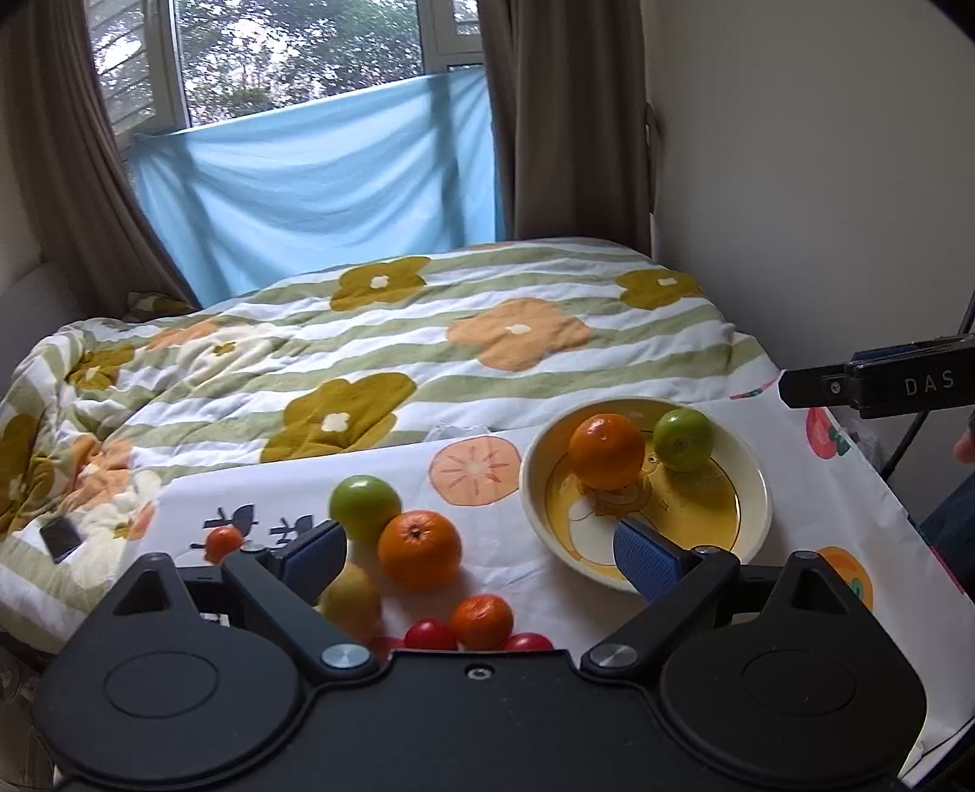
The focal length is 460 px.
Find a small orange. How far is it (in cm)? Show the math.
Location: (418, 548)
Opposite edges: (377, 550), (460, 550)
Size in the image = 460 - 377 = 83 px
Actual size ≈ 5.8 cm
Depth = focal length · actual size / size in the image = 460 · 5.8 / 83 = 32.1 cm
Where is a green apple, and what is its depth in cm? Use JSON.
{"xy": [682, 435], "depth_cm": 34.0}
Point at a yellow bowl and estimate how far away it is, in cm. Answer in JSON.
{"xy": [736, 460], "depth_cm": 34.3}
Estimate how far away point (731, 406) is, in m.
0.43
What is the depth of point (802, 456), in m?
0.36
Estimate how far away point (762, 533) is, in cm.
27.2
